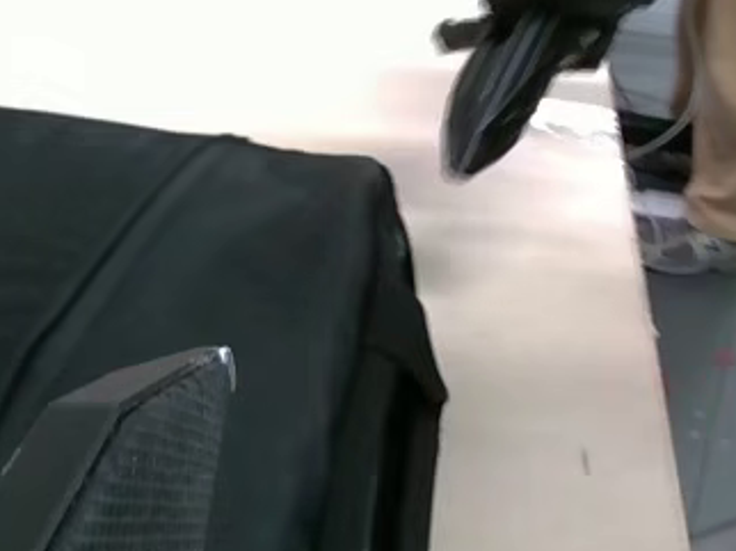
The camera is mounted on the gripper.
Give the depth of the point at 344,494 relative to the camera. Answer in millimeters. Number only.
267
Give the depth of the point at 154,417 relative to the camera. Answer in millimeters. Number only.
84
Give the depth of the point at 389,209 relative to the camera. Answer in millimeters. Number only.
356
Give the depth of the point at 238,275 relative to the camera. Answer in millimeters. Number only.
308
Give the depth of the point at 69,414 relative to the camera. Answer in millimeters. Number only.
79
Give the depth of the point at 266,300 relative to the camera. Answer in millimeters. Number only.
298
